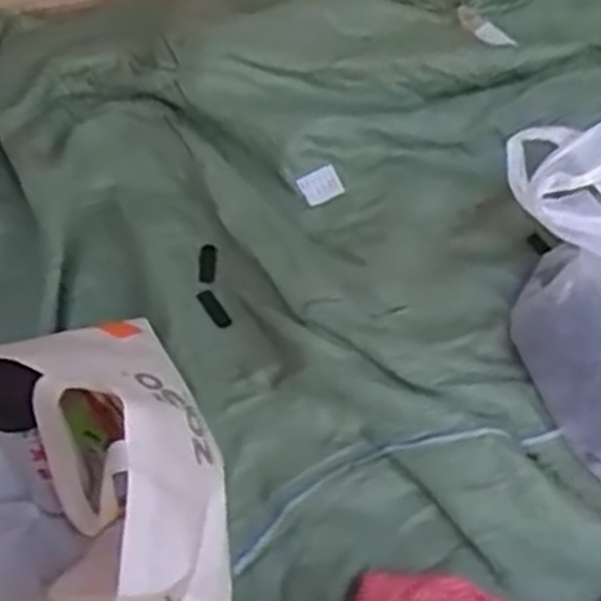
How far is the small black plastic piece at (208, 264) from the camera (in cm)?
111.0
